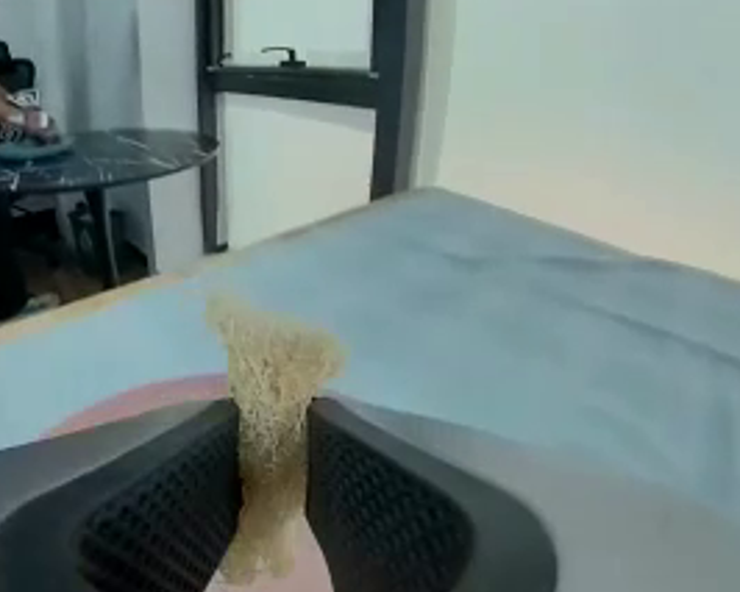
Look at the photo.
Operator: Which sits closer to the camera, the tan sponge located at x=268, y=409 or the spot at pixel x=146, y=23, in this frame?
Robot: The tan sponge located at x=268, y=409 is in front.
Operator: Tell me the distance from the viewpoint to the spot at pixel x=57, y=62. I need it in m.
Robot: The depth is 1.401 metres.
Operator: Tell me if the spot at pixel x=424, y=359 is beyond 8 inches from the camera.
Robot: Yes
